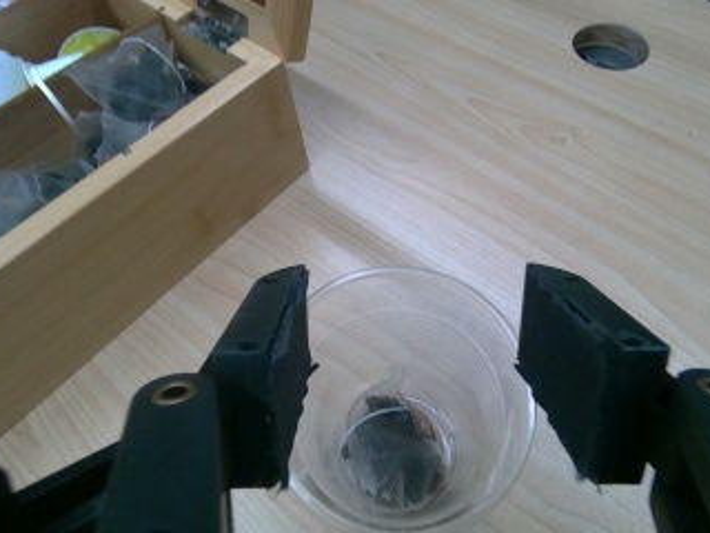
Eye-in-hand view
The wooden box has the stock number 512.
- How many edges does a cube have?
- Twelve edges
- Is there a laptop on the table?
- No, there is no laptop on the table.
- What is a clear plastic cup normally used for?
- It is normally used for holding drinks.
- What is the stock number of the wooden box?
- The stock number of the wooden box is 512.
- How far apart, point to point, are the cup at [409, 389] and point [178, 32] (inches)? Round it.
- 8 inches
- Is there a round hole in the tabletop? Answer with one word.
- Yes
